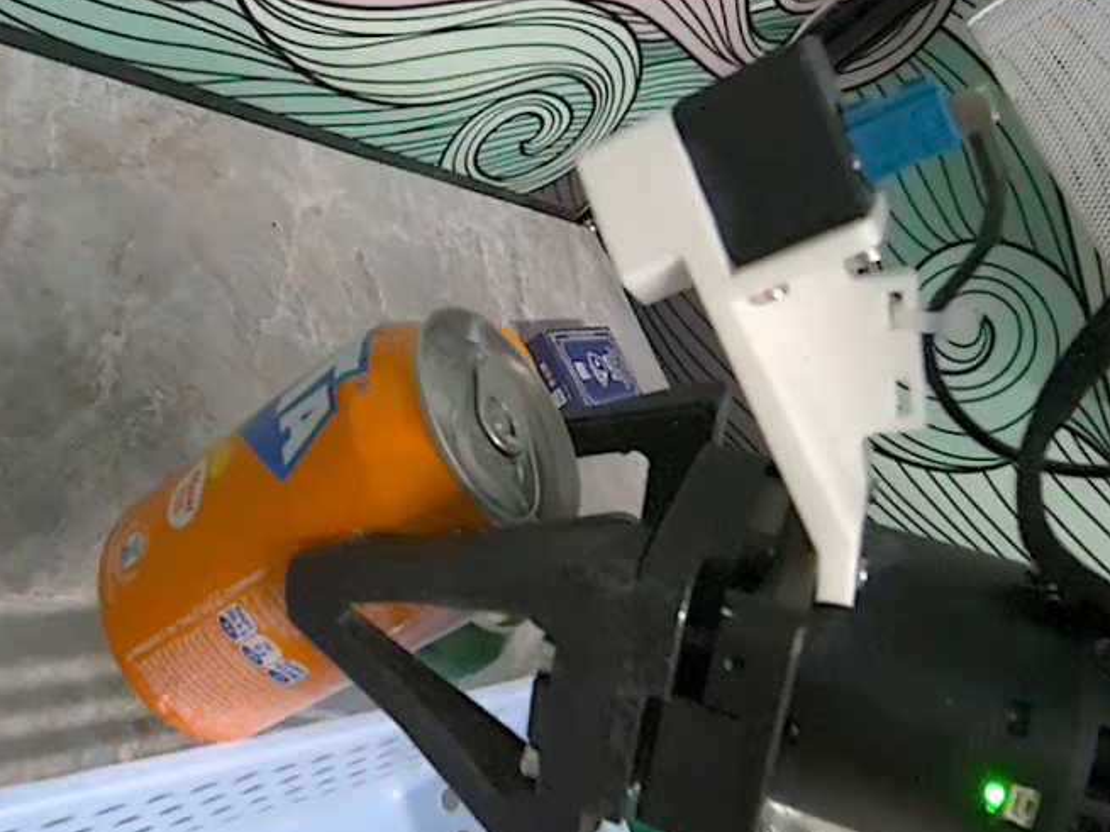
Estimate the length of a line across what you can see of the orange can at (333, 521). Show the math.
True size ≈ 12.2 cm
Opposite edges: (125, 674), (537, 373)
Apparent size = √((537 - 125)² + (674 - 373)²) = 510 px
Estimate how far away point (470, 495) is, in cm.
24.1
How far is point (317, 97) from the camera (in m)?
0.684
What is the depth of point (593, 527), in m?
0.215
